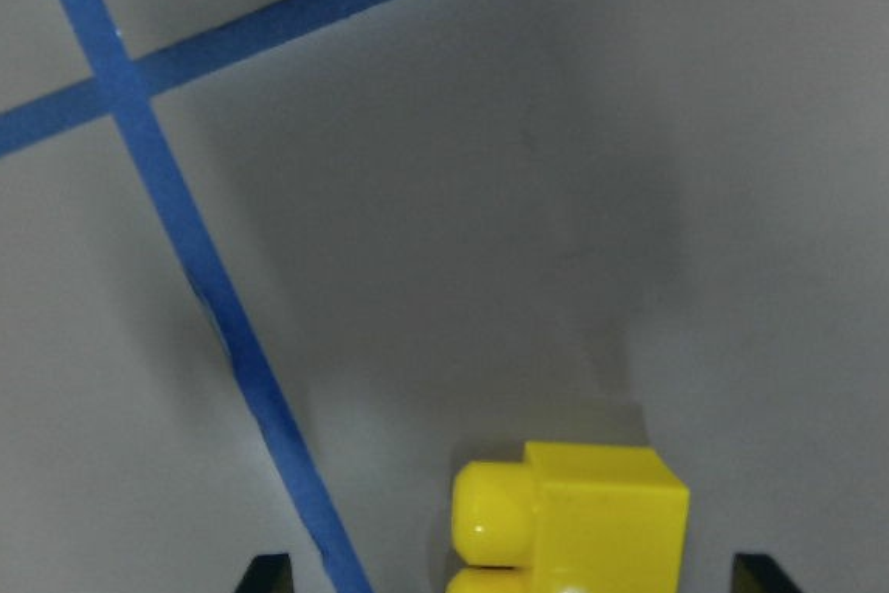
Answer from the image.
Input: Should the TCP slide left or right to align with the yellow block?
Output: Right.
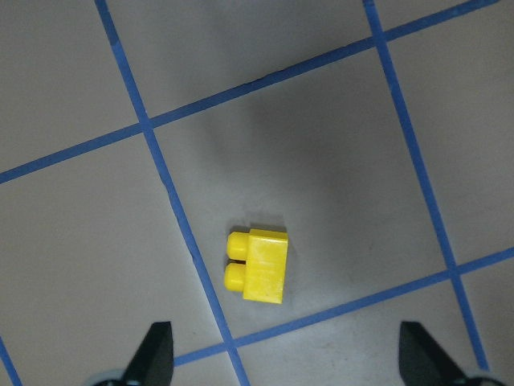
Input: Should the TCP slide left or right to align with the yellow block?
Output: Left.
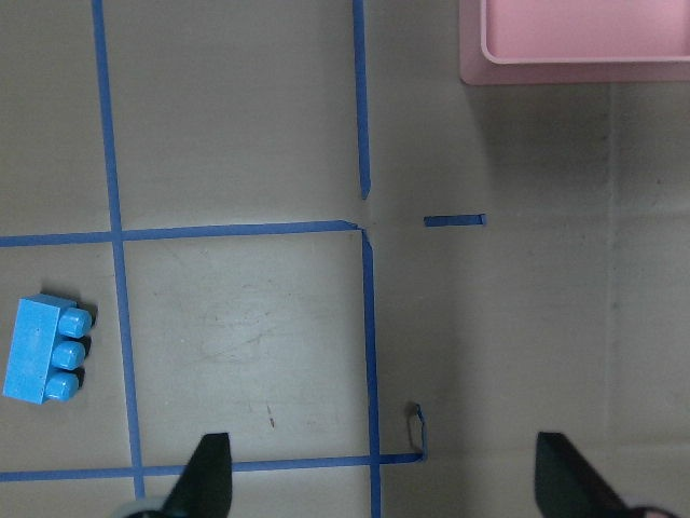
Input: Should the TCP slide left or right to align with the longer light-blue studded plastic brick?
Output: Left.
